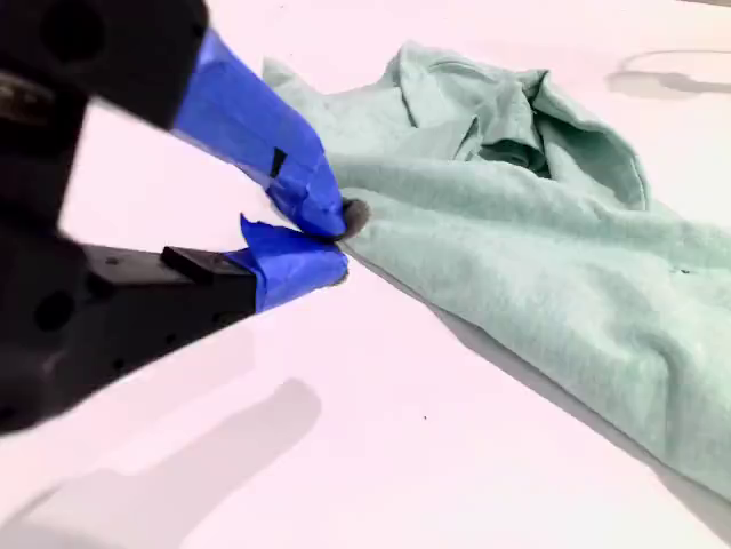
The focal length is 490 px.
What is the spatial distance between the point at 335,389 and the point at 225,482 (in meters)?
0.039

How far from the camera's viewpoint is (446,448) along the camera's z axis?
0.443 ft

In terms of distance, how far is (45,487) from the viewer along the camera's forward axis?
0.435 feet

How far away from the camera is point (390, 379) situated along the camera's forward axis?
15.3 centimetres

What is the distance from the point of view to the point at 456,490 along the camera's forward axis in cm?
12.6

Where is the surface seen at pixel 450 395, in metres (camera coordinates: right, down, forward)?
(0.018, 0.043, 0.149)

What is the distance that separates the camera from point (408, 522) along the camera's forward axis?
0.396ft

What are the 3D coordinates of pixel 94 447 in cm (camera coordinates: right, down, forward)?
(-8.3, 5.6, 14.1)

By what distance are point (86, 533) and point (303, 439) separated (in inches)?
2.17

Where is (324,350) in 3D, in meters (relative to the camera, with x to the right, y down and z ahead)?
(-0.022, 0.032, 0.164)

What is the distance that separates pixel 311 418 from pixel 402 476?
32 millimetres

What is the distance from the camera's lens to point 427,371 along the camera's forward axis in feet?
0.511

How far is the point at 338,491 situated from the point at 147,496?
4.9cm

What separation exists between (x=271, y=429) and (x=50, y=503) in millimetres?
56

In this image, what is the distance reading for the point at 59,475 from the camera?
135 mm

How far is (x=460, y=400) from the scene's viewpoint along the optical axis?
147 millimetres

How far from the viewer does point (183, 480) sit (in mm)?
133

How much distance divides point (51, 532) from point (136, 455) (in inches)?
0.95
